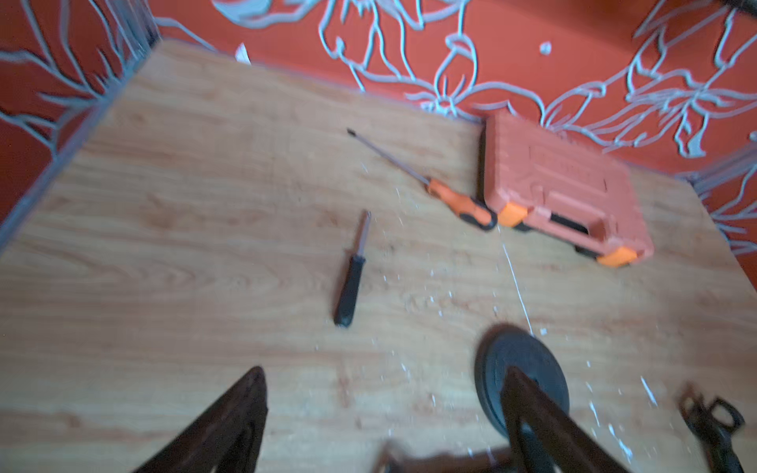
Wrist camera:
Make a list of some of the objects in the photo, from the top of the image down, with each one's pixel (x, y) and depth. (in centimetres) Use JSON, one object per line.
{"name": "orange plastic tool case", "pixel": [534, 178], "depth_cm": 39.5}
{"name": "orange screwdriver", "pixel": [472, 211], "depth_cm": 37.3}
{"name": "black screwdriver", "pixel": [344, 314], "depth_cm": 27.9}
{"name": "black round disc", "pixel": [504, 346], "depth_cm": 30.5}

